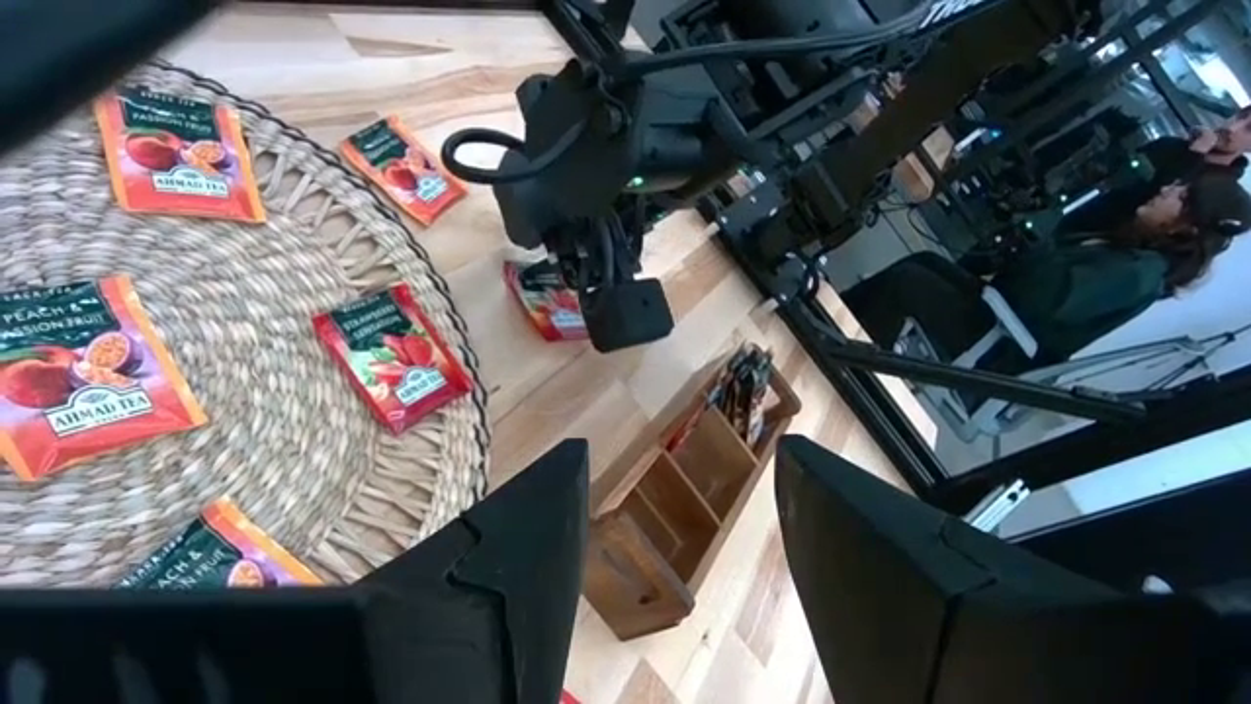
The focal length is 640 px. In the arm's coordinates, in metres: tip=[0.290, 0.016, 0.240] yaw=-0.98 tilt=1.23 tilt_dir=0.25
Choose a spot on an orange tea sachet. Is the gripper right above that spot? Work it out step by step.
Orange tea sachet: at (384, 149)
Where the gripper would land: below the picture
Gap right in the picture ≈ -0.044 m
Gap up in the picture ≈ 0.338 m
Picture right, in the arm's axes = (cos(yaw), sin(yaw)) = (cos(-0.98), sin(-0.98)) = (0.557, -0.830)
Picture up, in the arm's axes = (-sin(yaw), cos(yaw)) = (0.830, 0.557)
Move = gap right · picture right + gap up · picture up = -0.044 · (0.557, -0.830) + 0.338 · (0.830, 0.557) = (0.256, 0.225) m
New position = tip + move = (0.290, 0.016) + (0.256, 0.225) = (0.546, 0.241) m
Length of the move = √(0.256² + 0.225²) = 0.341 m
Lined up (within 0.02 m)? 0.341 ≥ 0.02, so no
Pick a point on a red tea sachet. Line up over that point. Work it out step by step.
Red tea sachet: at (388, 351)
Where the gripper would land: below the picture
Gap right in the picture ≈ 0.004 m
Gap up in the picture ≈ 0.179 m
Picture right, in the arm's axes = (cos(yaw), sin(yaw)) = (cos(-0.98), sin(-0.98)) = (0.557, -0.830)
Picture up, in the arm's axes = (-sin(yaw), cos(yaw)) = (0.830, 0.557)
Move = gap right · picture right + gap up · picture up = 0.004 · (0.557, -0.830) + 0.179 · (0.830, 0.557) = (0.151, 0.096) m
New position = tip + move = (0.290, 0.016) + (0.151, 0.096) = (0.441, 0.112) m
Length of the move = √(0.151² + 0.096²) = 0.179 m
Lined up already (within 0.02 m)? 0.179 ≥ 0.02, so no
